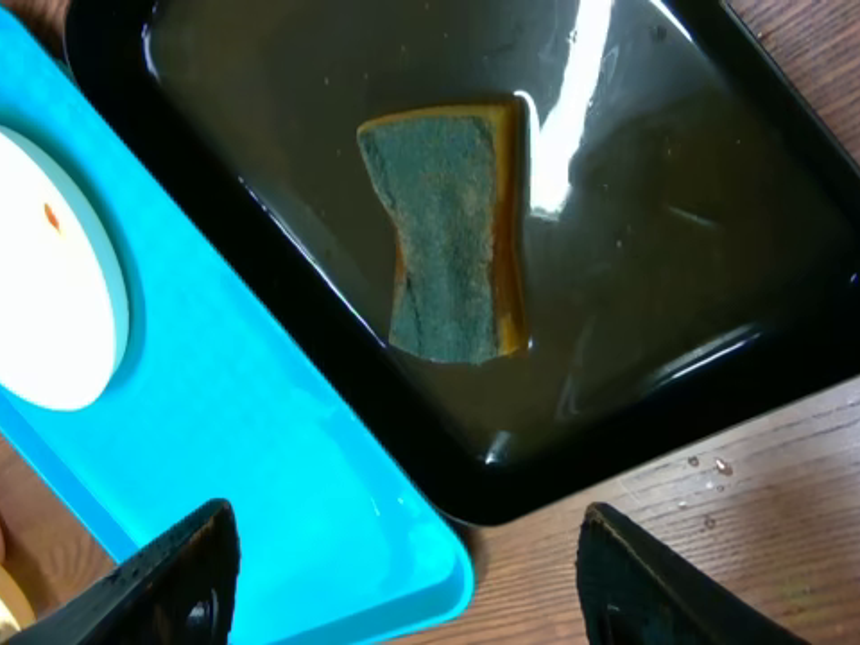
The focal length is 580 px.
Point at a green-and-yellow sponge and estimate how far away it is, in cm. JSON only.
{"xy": [448, 226], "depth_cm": 21.1}
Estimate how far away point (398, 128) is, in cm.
20.3
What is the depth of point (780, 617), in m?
0.249
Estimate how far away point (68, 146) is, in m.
0.309
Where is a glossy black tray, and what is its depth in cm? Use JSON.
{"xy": [769, 214], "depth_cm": 18.7}
